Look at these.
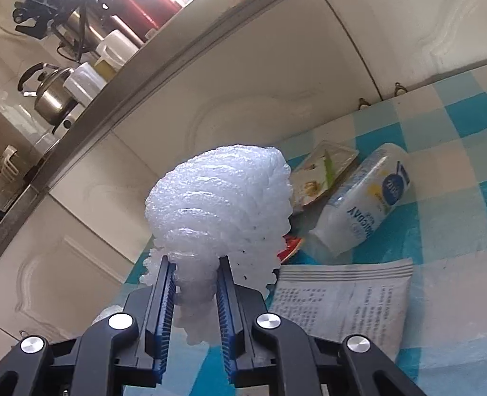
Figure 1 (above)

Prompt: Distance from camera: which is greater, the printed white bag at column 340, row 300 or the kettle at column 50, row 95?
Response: The kettle is the more distant one.

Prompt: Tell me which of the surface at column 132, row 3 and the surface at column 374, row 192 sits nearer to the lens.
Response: Going with the surface at column 374, row 192.

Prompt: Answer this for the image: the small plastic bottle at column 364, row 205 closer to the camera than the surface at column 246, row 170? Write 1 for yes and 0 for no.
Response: 0

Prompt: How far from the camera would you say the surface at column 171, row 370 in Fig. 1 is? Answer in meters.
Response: 0.224 m from the camera.

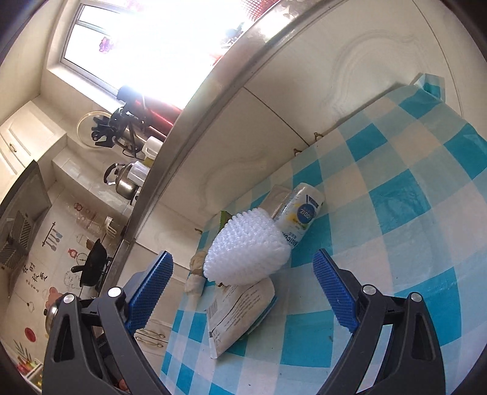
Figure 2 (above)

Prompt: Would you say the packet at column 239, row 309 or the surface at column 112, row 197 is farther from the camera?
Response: The farther one is the surface at column 112, row 197.

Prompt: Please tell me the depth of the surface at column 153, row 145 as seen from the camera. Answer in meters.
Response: The surface at column 153, row 145 sits about 0.638 m away.

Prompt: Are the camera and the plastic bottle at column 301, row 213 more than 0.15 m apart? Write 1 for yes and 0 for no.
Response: 1

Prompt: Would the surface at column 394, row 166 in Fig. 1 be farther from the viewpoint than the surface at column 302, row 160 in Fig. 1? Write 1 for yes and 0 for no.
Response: 0

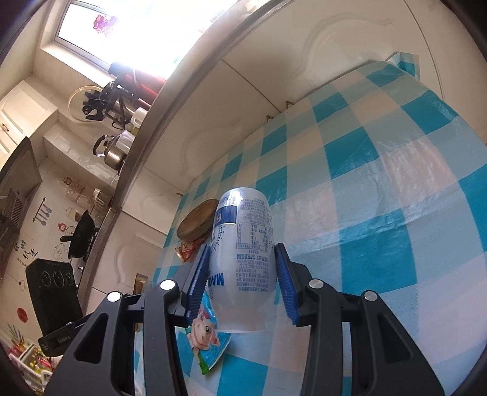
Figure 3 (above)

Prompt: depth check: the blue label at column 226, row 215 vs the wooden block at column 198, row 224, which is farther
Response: The wooden block is deeper.

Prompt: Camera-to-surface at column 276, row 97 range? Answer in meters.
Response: I'd say 0.326 m.

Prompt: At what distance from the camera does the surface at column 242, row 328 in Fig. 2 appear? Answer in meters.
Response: 0.173 m, roughly.

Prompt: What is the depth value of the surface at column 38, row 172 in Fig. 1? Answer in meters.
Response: 0.613 m, roughly.

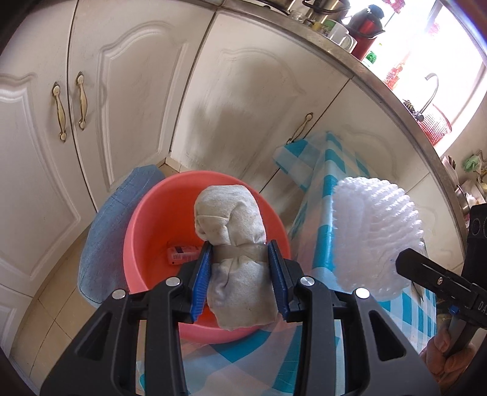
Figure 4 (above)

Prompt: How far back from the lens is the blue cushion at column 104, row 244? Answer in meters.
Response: Estimated at 0.181 m.

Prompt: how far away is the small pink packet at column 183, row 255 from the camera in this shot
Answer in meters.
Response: I'd say 0.357 m.

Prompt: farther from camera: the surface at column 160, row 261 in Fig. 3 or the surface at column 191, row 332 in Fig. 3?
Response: The surface at column 160, row 261 in Fig. 3 is further away.

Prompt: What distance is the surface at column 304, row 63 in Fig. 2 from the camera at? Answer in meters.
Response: 0.226 m, roughly.

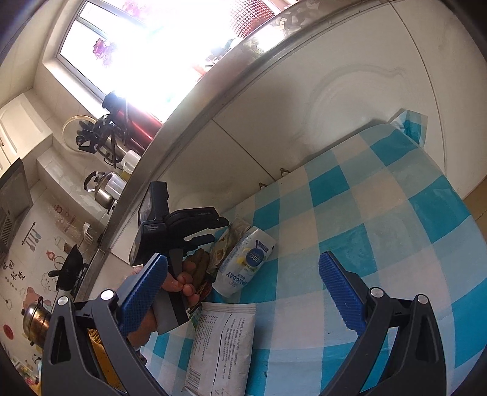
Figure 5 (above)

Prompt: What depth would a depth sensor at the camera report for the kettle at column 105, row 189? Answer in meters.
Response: The kettle at column 105, row 189 sits about 0.562 m away.

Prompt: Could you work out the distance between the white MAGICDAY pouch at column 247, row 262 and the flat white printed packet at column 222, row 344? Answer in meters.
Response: They're about 0.102 m apart.

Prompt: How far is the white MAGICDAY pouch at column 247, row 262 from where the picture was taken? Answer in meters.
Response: Close to 0.214 m.

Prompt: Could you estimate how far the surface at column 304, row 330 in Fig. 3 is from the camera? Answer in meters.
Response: About 0.110 m.

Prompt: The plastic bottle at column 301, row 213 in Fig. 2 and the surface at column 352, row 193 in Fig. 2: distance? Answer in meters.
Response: Looks like 0.067 m.

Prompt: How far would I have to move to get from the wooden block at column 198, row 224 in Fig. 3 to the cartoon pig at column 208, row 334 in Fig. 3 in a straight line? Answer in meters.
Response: Around 0.169 m.

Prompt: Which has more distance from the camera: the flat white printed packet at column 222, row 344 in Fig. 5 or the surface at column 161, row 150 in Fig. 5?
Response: The surface at column 161, row 150 in Fig. 5, by depth.

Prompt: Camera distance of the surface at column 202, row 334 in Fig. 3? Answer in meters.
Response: Somewhere near 0.160 m.

